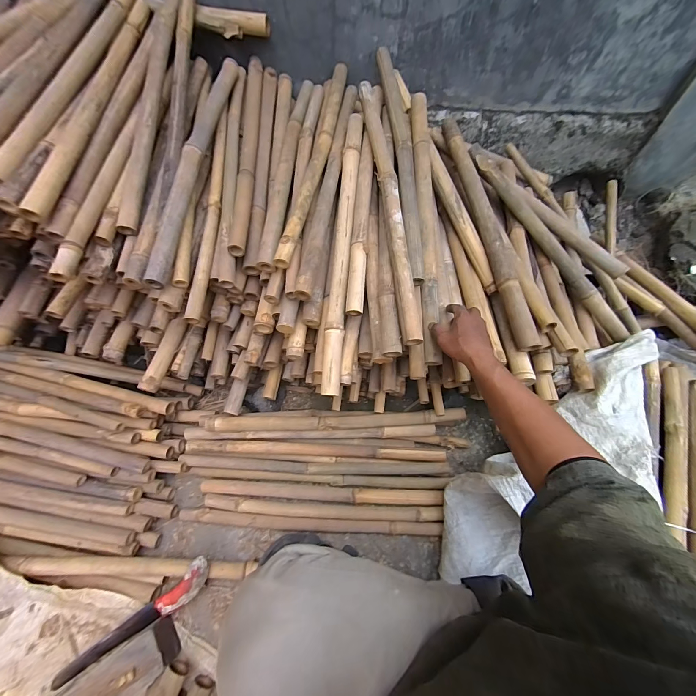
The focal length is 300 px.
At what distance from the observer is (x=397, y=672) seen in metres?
0.28

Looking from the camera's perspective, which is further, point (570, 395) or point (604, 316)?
point (604, 316)

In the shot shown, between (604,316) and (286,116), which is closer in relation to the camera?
(604,316)

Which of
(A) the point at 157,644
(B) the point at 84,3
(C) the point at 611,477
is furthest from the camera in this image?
(B) the point at 84,3

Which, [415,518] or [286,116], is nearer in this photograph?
[415,518]

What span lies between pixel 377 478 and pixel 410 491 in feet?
0.26

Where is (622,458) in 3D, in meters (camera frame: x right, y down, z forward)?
(0.512, 0.206, 0.557)

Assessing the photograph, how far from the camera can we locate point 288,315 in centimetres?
57.5

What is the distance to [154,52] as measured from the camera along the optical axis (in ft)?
2.07

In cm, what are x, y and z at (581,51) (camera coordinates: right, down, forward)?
(53.4, -67.7, 68.3)

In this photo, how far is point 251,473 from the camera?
28.21 inches

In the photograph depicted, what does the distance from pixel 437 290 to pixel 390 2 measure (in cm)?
66.1

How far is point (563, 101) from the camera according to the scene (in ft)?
2.50

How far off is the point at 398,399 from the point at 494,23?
0.90m

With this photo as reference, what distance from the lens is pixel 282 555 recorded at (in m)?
0.33

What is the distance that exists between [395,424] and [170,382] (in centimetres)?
55.8

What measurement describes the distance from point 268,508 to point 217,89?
3.138ft

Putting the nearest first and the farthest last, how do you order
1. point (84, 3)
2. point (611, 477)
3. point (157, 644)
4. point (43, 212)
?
point (611, 477), point (43, 212), point (157, 644), point (84, 3)

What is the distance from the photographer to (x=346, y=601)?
30.0cm

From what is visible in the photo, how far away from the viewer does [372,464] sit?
2.334 ft

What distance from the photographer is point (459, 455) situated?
2.459 feet

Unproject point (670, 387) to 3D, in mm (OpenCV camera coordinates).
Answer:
(646, 78, 599)

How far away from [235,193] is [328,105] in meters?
0.33
